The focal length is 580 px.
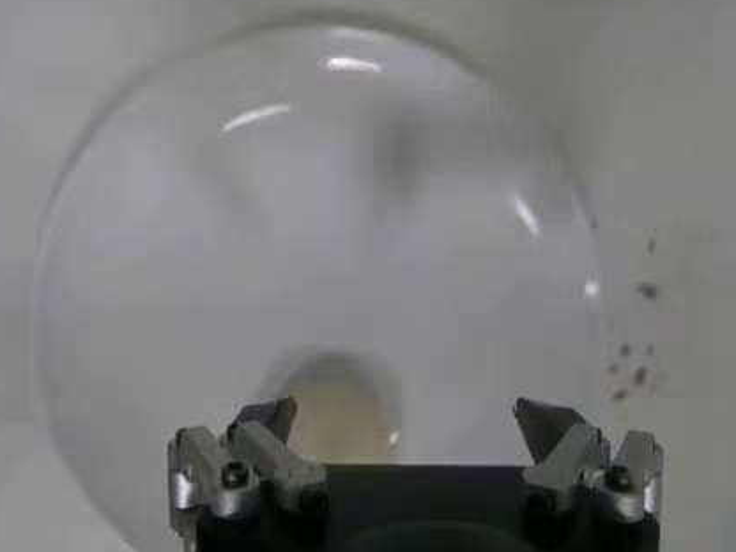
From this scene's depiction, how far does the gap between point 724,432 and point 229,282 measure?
0.341 metres

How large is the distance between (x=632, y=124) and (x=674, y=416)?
196mm

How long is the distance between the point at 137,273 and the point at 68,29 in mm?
140

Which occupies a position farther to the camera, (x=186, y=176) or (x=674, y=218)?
(x=674, y=218)

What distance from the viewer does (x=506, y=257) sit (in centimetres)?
35.4

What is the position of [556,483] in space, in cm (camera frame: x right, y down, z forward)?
(4.8, 5.3, 14.7)

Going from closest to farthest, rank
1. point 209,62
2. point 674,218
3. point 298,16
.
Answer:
point 209,62, point 298,16, point 674,218

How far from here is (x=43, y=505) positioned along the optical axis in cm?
31.5

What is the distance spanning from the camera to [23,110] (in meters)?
0.316

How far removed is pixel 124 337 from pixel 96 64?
152 mm

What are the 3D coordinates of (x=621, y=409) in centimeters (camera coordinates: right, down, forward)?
(16.6, 8.7, 37.4)

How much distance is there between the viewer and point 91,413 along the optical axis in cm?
31.2

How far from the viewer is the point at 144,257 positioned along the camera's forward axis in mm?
321

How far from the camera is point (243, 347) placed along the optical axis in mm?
333

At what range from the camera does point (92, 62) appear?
12.70 inches

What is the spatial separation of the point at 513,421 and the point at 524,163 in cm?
15.8

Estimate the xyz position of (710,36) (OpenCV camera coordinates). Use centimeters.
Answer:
(23.4, -16.4, 38.7)

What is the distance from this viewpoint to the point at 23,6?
0.317 metres

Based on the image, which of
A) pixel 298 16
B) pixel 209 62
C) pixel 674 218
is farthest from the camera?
pixel 674 218

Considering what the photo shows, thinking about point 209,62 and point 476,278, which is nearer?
point 209,62

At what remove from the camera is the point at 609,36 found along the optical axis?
1.230 feet

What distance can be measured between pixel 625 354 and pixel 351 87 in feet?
0.797
